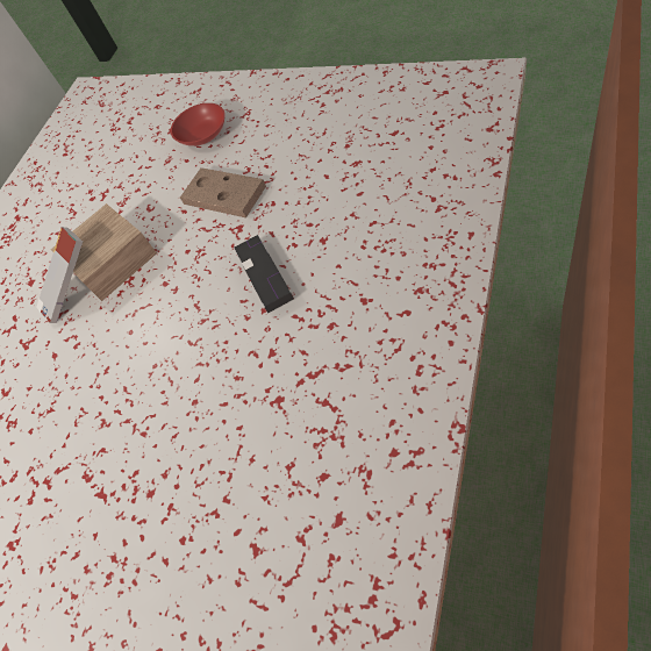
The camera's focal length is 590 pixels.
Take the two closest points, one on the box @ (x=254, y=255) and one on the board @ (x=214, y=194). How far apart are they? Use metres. 0.055
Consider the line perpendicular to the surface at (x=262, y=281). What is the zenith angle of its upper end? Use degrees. 0
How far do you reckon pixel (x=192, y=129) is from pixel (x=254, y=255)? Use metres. 0.327
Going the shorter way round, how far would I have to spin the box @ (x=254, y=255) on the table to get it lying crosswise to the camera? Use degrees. 64
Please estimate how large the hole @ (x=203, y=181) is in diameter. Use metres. 0.022
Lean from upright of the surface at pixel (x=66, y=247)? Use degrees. 53
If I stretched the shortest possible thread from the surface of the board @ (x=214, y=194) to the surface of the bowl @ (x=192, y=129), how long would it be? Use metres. 0.050
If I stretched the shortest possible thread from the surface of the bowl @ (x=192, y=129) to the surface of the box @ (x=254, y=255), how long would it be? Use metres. 0.228
